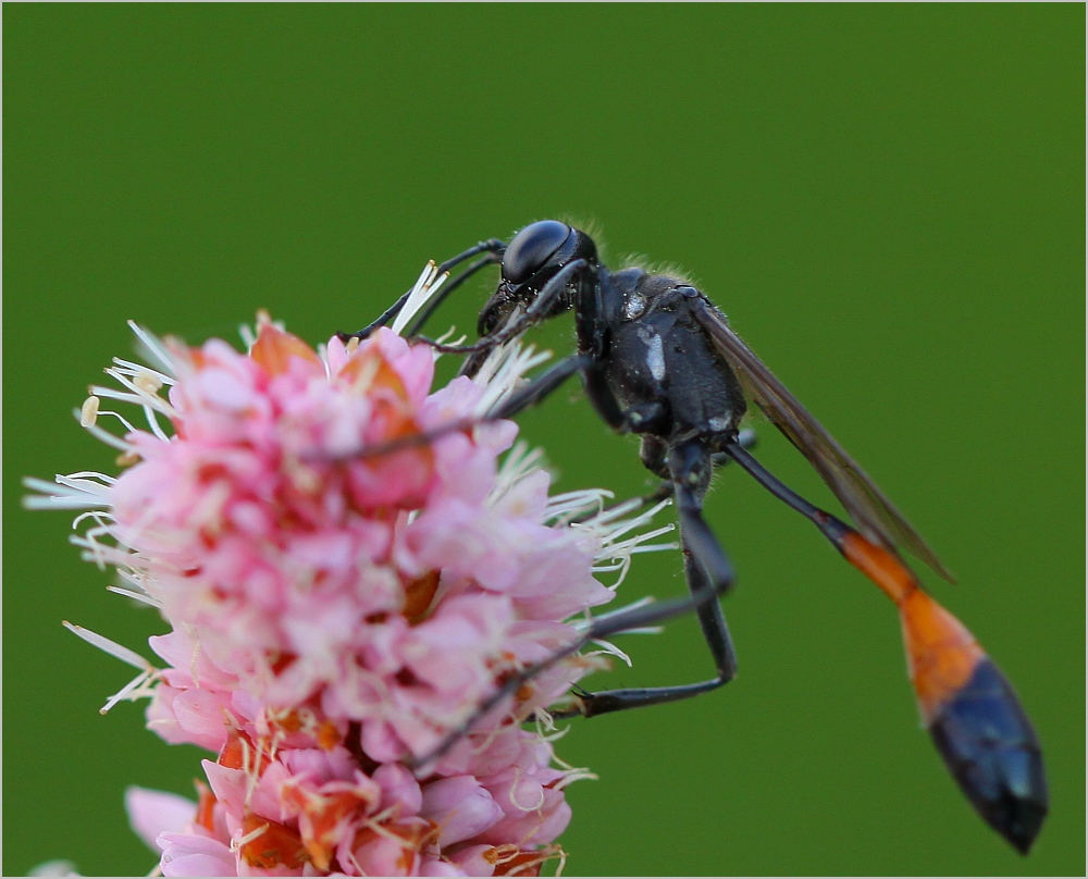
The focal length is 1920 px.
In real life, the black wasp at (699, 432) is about 18 millimeters long.
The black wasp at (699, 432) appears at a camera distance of 45 millimeters.
